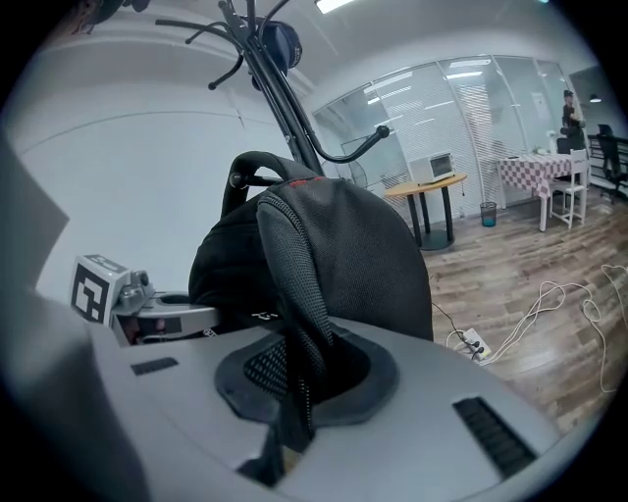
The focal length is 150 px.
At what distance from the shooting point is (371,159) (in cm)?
225.0

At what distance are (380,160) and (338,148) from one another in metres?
0.79

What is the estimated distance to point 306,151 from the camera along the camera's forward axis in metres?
0.23

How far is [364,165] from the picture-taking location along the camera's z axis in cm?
235.2

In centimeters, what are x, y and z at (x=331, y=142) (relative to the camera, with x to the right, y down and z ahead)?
(29.1, -185.3, 230.0)

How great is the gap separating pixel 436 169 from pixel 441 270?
94.2 cm

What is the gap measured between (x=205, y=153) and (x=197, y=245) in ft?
2.46

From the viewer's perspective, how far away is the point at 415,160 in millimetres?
1175

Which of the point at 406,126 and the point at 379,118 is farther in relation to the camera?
the point at 379,118

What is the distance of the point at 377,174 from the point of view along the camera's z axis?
231.2 centimetres

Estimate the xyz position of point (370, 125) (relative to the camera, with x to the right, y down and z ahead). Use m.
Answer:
(0.925, -2.015, 1.968)

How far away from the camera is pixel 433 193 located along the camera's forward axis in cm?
176.3

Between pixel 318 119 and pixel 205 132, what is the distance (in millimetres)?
2055

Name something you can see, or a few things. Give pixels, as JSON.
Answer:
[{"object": "backpack", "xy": [323, 245]}]

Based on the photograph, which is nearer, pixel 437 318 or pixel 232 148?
pixel 437 318

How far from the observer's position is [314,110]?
78.36 inches

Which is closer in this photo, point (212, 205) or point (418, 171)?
point (212, 205)

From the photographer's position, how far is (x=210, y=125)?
92.5cm
